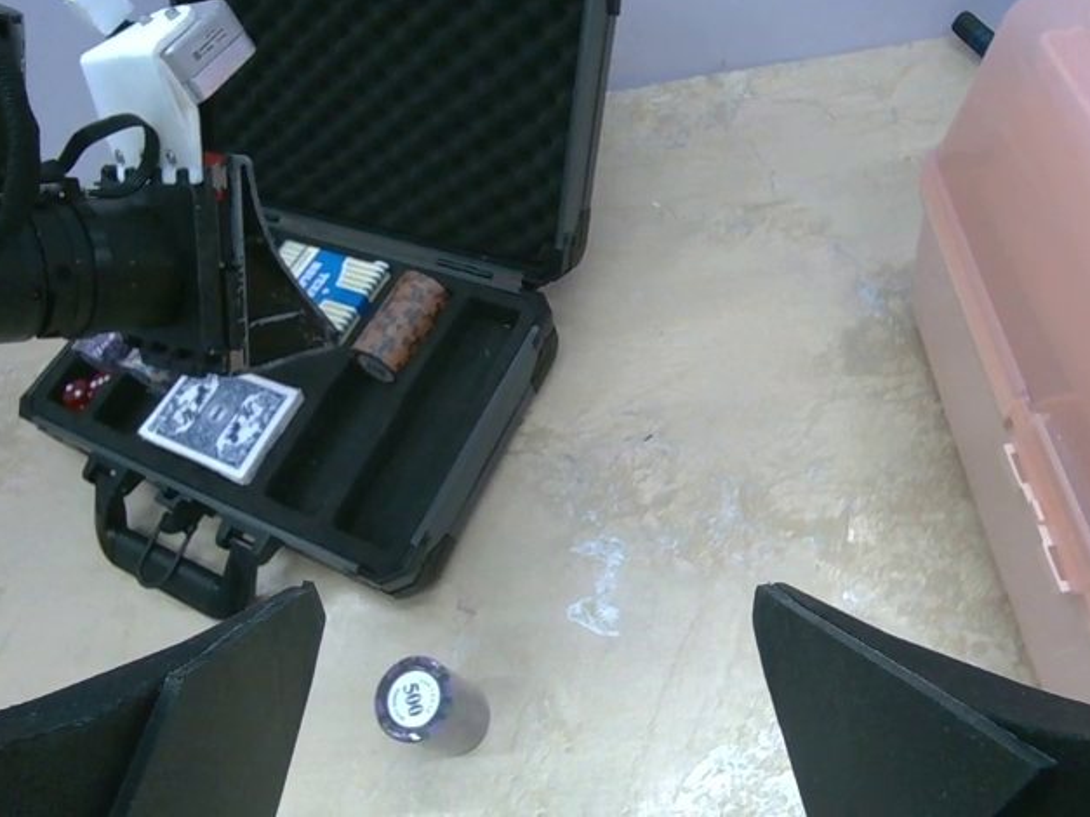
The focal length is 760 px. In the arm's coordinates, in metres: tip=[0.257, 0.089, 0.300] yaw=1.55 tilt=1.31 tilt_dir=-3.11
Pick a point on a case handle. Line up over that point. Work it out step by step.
Case handle: pixel (214, 591)
Going straight down, the gripper lands at: (656, 777)
Gap right in the image: about -0.256 m
Gap up in the image: about 0.108 m
Image right, in the arm's axes = (cos(yaw), sin(yaw)) = (cos(1.55), sin(1.55)) = (0.021, 1.000)
Image up, in the arm's axes = (-sin(yaw), cos(yaw)) = (-1.000, 0.021)
Move = gap right * image right + gap up * image up = -0.256 * (0.021, 1.000) + 0.108 * (-1.000, 0.021) = (-0.113, -0.254) m
New position = tip + move = (0.257, 0.089) + (-0.113, -0.254) = (0.144, -0.165) m
Length of the move = sqrt((-0.113)^2 + (-0.254)^2) = 0.278 m
Lined up before the move (within 0.02 m)? 0.278 >= 0.02, so no
